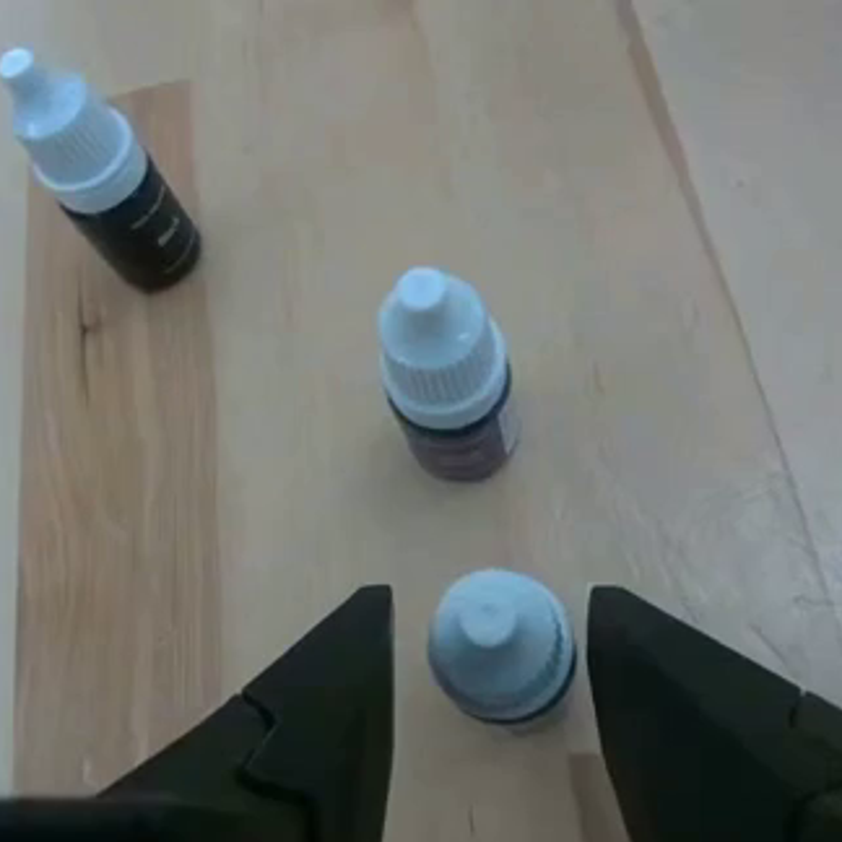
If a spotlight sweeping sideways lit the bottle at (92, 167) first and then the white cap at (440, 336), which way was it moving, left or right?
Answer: right
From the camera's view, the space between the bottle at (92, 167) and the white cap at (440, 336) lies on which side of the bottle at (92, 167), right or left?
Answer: right
